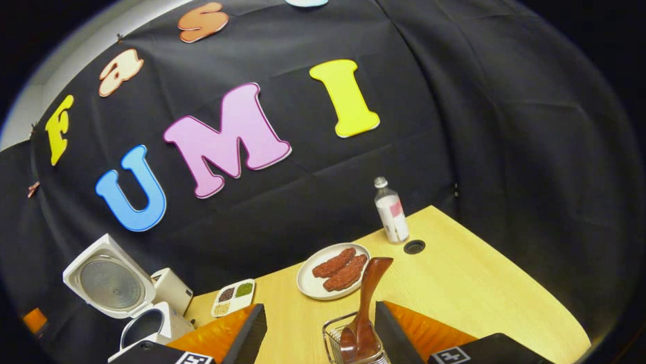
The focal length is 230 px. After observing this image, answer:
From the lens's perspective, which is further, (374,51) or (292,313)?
(374,51)

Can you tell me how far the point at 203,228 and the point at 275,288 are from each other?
0.353m

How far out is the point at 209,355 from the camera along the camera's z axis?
0.058 m

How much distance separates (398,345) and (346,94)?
73.6 centimetres

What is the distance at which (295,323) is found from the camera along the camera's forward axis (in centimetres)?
39.4

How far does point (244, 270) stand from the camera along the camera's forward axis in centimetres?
73.0

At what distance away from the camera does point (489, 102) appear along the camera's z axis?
512 mm

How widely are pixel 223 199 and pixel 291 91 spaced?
45.2 centimetres

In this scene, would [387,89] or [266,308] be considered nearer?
[266,308]

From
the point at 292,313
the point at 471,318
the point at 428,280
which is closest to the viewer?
the point at 471,318

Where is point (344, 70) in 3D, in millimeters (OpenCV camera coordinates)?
(73, -433, 666)

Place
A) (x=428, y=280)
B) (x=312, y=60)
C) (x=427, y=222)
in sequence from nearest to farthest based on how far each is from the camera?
(x=428, y=280), (x=427, y=222), (x=312, y=60)

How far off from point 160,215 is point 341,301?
68.2 cm

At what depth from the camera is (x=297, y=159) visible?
69.5cm

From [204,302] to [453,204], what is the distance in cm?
107.0

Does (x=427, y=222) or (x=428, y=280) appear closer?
(x=428, y=280)

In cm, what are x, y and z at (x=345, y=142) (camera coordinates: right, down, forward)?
(7.1, -14.6, 70.8)

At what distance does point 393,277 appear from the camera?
42.7 centimetres

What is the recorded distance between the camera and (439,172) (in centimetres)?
78.5

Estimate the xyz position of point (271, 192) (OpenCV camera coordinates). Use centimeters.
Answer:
(-16.3, 3.6, 70.0)

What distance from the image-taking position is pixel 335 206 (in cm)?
74.1

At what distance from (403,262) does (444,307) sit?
177 millimetres

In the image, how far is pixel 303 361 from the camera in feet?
0.919
